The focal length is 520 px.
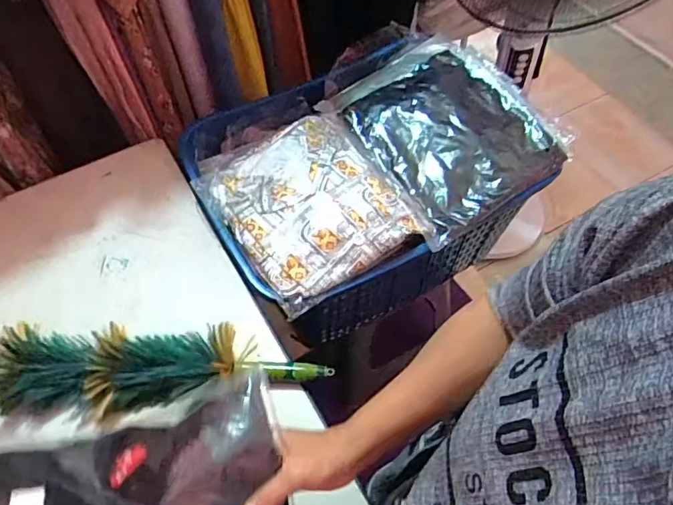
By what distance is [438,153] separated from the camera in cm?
81.4

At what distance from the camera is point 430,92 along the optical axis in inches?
34.00

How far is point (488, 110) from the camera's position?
0.824m

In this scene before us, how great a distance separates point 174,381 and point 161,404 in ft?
0.105

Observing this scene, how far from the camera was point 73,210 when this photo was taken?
0.843m

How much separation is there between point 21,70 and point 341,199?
580mm

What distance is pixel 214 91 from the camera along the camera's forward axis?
107.1cm

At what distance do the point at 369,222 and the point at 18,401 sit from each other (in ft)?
1.635

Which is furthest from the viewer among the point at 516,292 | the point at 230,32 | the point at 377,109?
the point at 230,32

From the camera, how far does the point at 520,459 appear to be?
0.308 m

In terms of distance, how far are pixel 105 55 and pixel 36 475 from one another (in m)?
0.698

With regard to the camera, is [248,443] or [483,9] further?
[483,9]

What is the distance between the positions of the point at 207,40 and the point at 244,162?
321 millimetres

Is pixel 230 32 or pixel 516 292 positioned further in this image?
pixel 230 32

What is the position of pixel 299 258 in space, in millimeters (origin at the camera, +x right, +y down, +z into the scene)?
(-52, 8, 732)

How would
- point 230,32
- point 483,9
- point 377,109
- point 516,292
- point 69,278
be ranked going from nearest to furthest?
point 516,292 → point 69,278 → point 377,109 → point 230,32 → point 483,9

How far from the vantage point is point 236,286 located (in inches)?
30.82

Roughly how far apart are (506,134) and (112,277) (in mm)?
639

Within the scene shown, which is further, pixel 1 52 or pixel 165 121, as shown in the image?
pixel 165 121

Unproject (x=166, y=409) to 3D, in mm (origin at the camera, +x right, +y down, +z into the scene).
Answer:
(-212, 195, 646)

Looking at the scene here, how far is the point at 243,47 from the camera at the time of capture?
3.327 ft

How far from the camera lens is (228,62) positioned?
3.394 feet

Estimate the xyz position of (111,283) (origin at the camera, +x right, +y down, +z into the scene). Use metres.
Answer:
(-0.331, 0.046, 0.764)
